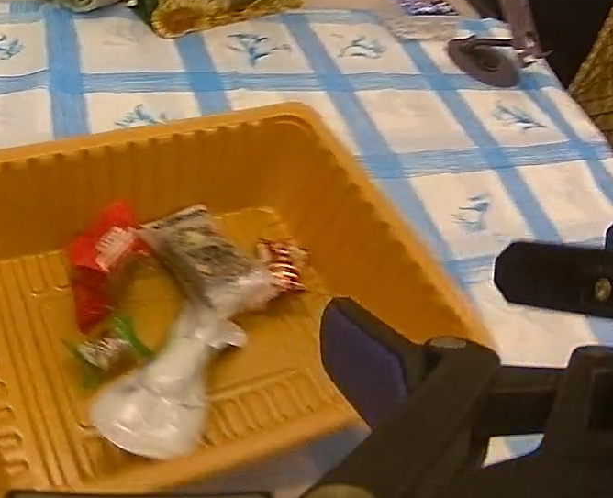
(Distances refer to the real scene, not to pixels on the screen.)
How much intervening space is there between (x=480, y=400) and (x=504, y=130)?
57.4 cm

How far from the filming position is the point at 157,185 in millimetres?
419

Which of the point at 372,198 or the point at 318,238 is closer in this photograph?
the point at 372,198

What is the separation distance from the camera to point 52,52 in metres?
0.54

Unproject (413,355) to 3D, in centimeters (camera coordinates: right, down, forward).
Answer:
(1.7, 1.7, 10.8)

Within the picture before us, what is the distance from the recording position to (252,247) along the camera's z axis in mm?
448

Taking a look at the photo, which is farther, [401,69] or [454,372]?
[401,69]

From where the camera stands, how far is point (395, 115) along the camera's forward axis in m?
0.60

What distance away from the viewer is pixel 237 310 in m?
0.39

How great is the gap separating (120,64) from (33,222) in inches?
8.58

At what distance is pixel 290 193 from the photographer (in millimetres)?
462

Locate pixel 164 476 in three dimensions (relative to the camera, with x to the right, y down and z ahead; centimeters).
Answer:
(-5.3, 9.3, 26.4)

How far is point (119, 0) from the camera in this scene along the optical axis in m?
0.61

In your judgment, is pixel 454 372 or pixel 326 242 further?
pixel 326 242

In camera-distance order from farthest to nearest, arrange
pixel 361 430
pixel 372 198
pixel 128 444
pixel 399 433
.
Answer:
pixel 372 198, pixel 361 430, pixel 128 444, pixel 399 433

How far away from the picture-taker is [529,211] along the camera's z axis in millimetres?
552

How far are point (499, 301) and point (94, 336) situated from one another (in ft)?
0.91

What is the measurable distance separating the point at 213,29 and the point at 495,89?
0.29 metres

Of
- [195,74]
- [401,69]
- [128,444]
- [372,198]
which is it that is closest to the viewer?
[128,444]

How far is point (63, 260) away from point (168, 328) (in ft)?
0.26

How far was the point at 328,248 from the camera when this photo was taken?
440 millimetres

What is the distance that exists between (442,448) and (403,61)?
0.62 metres

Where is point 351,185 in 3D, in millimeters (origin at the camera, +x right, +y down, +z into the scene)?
(28, -38, 420)
